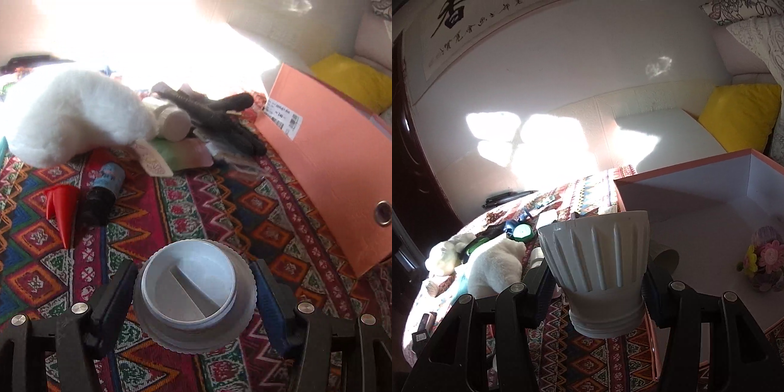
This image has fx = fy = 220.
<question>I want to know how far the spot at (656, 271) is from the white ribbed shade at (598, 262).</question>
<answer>Approximately 2.7 cm.</answer>
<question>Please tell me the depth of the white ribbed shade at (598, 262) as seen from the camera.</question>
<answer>It's about 7.0 cm away.</answer>
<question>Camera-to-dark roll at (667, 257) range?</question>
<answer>Depth: 28.7 cm.</answer>
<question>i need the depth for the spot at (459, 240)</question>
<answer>52.3 cm from the camera.</answer>
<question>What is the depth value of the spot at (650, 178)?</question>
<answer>Around 35.9 cm.</answer>
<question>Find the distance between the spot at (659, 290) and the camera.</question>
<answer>I'd say 6.5 cm.</answer>
